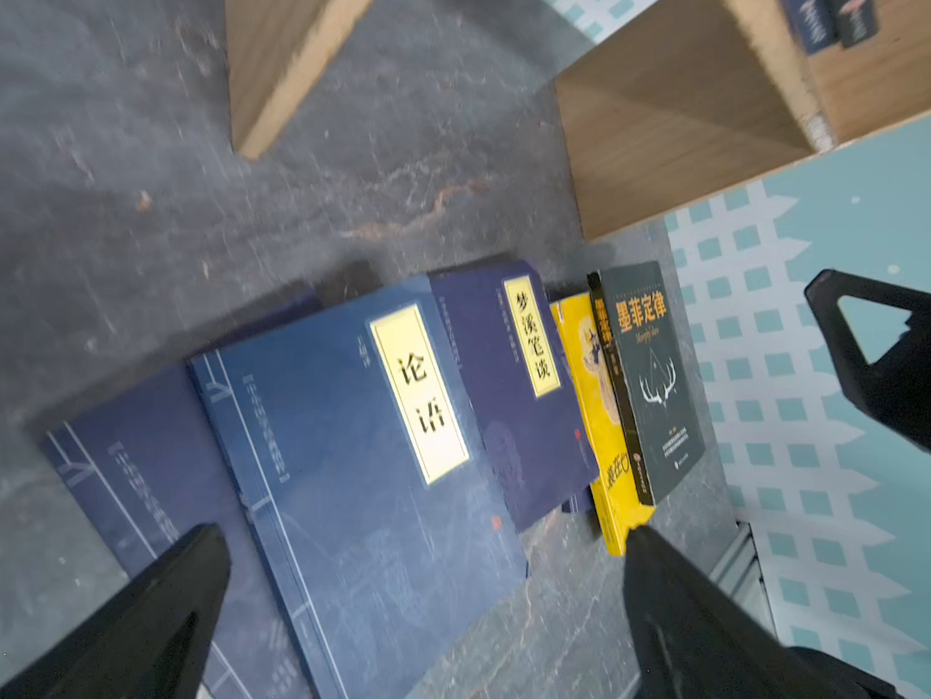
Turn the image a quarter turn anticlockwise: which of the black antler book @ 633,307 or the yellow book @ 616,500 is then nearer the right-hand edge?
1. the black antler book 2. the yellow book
2
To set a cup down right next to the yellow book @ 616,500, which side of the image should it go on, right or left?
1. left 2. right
2
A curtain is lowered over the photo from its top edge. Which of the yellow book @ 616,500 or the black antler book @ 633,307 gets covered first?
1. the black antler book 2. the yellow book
1
